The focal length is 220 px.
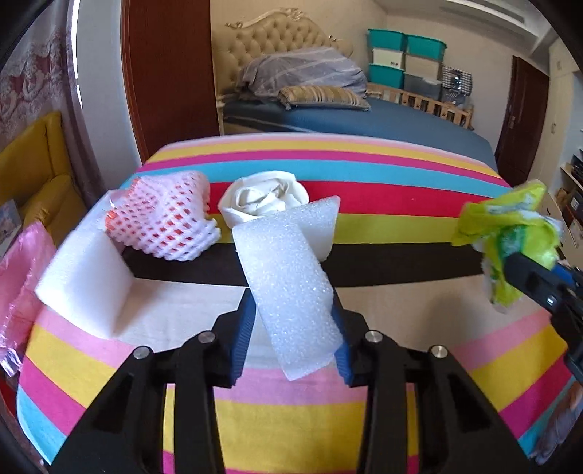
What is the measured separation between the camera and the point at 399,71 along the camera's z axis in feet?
7.52

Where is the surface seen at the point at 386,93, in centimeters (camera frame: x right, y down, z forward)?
(145.9, -223.9, 268.3)

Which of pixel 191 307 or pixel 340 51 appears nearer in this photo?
pixel 191 307

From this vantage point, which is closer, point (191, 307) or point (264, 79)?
point (191, 307)

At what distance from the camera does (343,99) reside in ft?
3.88

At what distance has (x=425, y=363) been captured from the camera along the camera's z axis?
0.211ft

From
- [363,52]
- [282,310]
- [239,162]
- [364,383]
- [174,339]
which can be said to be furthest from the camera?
[363,52]

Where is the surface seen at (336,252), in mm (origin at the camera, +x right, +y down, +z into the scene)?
(39, 11, 186)

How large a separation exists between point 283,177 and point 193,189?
86 mm

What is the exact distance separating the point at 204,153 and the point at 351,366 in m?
0.38

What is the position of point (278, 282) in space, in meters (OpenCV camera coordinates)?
(-0.005, 0.020, 0.102)

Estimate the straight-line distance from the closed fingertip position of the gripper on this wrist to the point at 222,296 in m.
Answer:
0.06

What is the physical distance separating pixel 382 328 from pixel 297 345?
0.08m

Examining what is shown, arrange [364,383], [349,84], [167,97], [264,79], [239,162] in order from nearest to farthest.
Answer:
[364,383]
[239,162]
[167,97]
[264,79]
[349,84]

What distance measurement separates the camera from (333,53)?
154.3 cm

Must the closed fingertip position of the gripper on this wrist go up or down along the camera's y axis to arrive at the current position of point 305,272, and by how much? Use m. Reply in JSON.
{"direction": "up", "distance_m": 0.019}

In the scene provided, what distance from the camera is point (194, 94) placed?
1.733 feet

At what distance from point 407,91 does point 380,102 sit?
144.0 centimetres

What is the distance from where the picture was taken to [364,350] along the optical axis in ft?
0.24

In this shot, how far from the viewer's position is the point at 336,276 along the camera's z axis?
0.17 m

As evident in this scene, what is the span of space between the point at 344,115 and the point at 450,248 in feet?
3.83

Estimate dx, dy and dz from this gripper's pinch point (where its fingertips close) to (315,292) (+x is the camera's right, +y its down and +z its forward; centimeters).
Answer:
(1.1, -1.1, -3.1)

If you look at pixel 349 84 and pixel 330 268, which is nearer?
pixel 330 268

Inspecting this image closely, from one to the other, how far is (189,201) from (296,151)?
0.771ft

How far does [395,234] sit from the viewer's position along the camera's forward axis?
0.20 metres

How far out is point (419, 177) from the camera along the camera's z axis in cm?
29.5

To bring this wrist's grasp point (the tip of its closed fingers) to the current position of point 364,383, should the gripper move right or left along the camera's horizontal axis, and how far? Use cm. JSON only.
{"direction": "right", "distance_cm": 2.7}
